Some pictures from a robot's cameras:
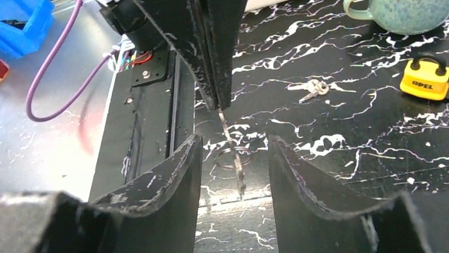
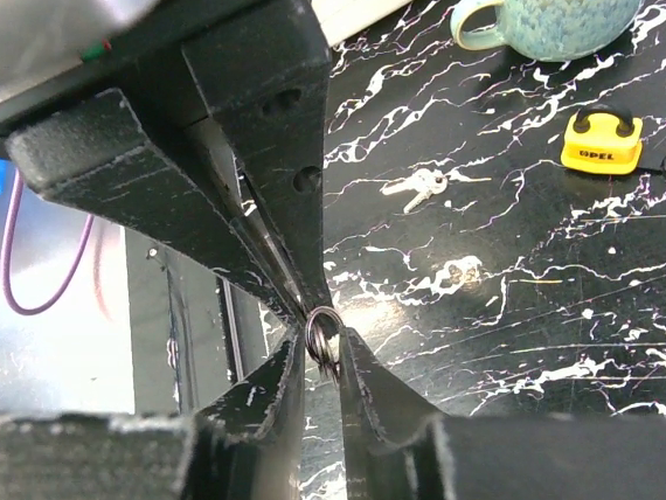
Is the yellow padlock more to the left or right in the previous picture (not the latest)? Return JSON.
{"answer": "right"}
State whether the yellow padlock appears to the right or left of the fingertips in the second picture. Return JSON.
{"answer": "right"}
